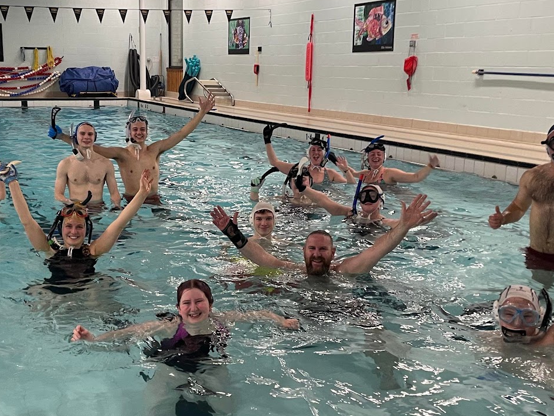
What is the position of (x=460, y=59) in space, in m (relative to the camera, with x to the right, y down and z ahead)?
(3.14, -2.55, 12.29)

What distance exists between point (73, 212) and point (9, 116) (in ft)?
50.8

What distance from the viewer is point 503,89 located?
37.5ft

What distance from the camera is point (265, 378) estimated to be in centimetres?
382

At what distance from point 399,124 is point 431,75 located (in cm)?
127

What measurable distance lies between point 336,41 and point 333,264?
1124 cm

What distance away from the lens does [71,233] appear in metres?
4.78

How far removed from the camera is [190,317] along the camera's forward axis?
12.1ft

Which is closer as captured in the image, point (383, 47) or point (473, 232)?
point (473, 232)

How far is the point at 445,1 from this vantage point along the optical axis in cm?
1252

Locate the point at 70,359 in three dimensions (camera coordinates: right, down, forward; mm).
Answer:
(-1214, 894, 3918)

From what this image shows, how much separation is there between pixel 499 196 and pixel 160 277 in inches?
195

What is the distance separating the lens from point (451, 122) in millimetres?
12609

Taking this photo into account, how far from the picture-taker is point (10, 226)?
262 inches

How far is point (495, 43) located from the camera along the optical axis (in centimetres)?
1153

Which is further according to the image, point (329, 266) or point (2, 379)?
point (329, 266)

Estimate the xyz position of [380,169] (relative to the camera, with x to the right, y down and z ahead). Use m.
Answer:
(1.17, -0.44, 8.03)

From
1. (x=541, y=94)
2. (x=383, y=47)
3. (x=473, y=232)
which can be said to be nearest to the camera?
(x=473, y=232)

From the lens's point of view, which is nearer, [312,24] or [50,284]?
[50,284]

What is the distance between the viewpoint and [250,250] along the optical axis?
4.75 meters

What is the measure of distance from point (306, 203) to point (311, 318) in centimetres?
328

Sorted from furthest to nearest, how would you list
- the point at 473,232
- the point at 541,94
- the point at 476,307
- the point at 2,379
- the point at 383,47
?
the point at 383,47, the point at 541,94, the point at 473,232, the point at 476,307, the point at 2,379

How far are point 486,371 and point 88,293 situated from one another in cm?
271
